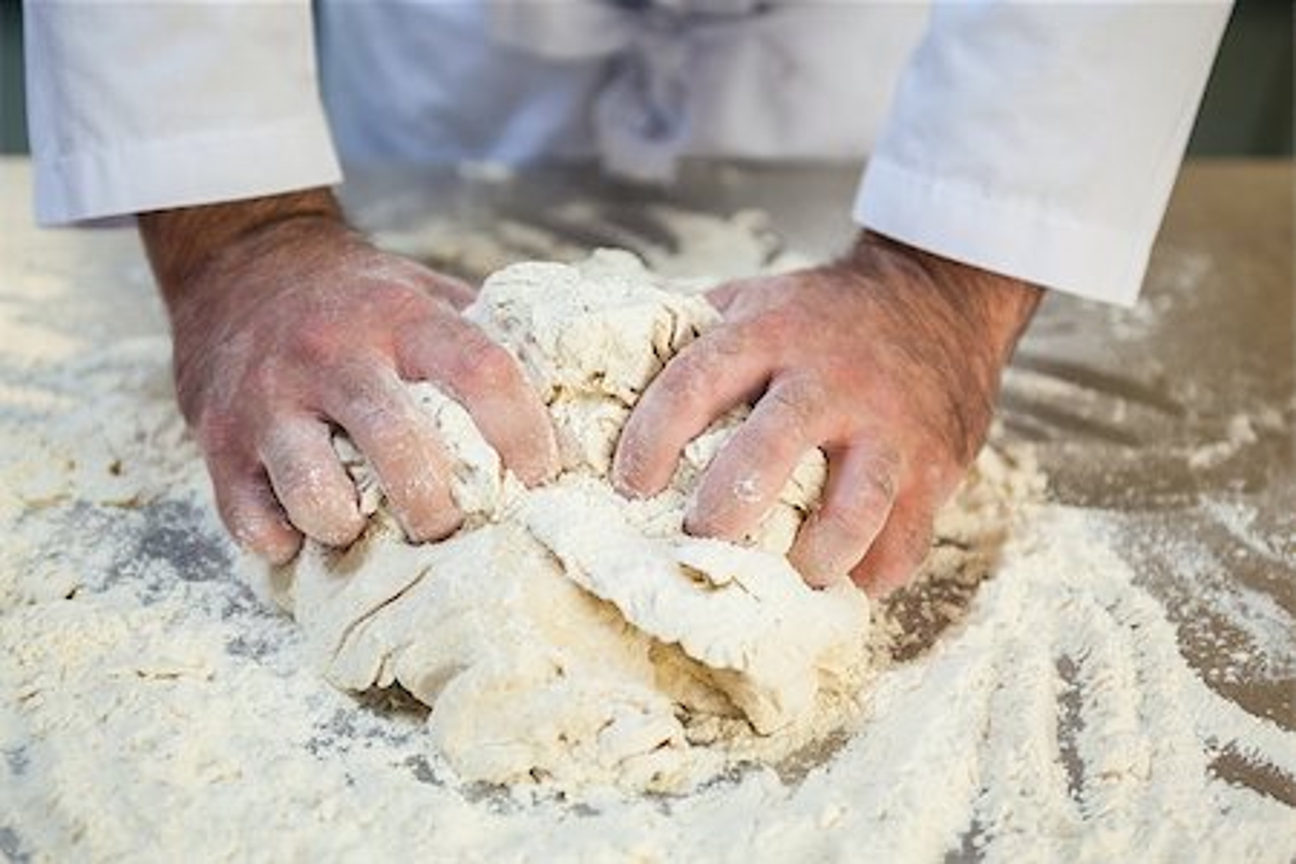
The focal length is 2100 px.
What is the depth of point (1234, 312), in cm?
128.9
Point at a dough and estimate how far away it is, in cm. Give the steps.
Position in the image: (580, 568)
Opposite edges: (470, 309), (695, 781)
Span in the image = sqrt((695 - 470)**2 + (781 - 309)**2) = 523 px
Physical span ~ 22.0 cm
Distance = focal length * physical span / span in the image = 2100 * 22.0 / 523 = 88.3 cm
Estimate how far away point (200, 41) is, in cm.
102.2
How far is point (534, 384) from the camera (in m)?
0.93
